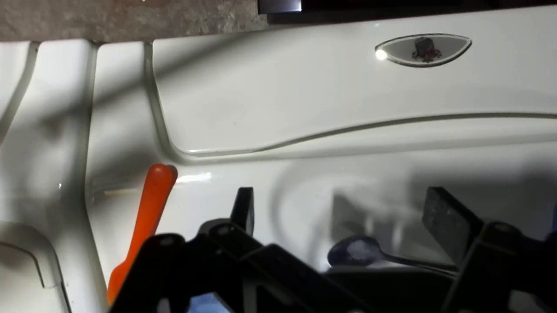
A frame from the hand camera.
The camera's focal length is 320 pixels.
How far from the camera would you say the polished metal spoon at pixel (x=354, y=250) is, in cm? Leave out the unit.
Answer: 31.3
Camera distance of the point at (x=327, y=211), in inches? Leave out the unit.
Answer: 12.3
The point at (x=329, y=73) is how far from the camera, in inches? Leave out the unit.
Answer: 12.4
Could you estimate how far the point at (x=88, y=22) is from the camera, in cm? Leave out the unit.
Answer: 107.1
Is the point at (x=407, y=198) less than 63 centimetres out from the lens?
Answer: Yep.
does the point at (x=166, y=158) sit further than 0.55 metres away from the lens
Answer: Nope.
